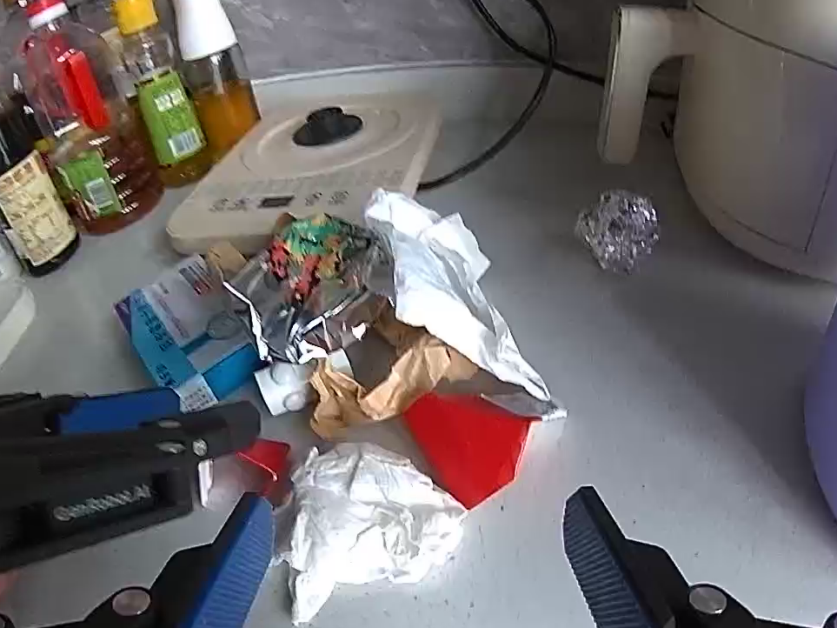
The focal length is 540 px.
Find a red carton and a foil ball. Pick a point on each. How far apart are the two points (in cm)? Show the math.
Red carton: pixel (469, 448), depth ~ 19.5 cm
Foil ball: pixel (619, 230), depth ~ 25.9 cm
Difference across the image ~ 13.1 cm
Depth difference = 25.9 - 19.5 = 6.4 cm
Straight-line distance = sqrt(difference across the image**2 + depth difference**2) = sqrt(13.1**2 + 6.4**2) = 14.6 cm
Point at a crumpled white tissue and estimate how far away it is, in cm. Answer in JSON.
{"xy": [365, 526], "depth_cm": 18.5}
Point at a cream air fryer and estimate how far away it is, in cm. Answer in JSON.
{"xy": [817, 48], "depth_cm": 16.7}
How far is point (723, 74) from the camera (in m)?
0.23
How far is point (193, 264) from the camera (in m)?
0.30
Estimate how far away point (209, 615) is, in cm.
7.3
